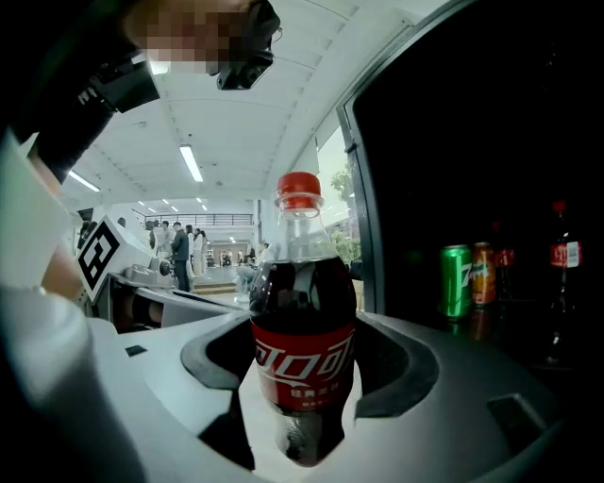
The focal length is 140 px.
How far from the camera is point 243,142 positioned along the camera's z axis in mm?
2156

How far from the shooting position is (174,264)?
2.454 m

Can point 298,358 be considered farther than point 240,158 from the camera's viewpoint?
No

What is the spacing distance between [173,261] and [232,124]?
2.951 meters

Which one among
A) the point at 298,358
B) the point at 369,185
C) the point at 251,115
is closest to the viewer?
the point at 298,358

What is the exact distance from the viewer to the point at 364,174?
15.7 cm

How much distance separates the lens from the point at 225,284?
318.3 cm

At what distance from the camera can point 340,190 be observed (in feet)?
5.057

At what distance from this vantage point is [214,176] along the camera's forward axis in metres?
2.962

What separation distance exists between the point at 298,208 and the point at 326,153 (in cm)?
191.1

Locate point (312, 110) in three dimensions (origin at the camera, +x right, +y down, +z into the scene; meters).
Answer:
(0.109, -1.661, 1.436)

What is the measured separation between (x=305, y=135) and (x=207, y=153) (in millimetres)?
1918

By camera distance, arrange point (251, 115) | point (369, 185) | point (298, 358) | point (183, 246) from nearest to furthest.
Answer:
point (298, 358)
point (369, 185)
point (251, 115)
point (183, 246)

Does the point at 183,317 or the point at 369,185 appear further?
the point at 369,185

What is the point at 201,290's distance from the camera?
2.869m

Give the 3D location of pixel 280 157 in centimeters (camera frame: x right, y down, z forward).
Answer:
(-45.0, -161.2, 247.7)

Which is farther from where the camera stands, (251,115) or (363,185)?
(251,115)

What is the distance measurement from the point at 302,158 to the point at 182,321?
2.588 metres

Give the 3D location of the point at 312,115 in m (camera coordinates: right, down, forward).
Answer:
(0.112, -1.648, 1.506)

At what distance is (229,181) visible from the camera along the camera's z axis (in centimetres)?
329.9

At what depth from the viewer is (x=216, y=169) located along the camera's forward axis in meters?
2.715

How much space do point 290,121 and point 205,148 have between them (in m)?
1.635
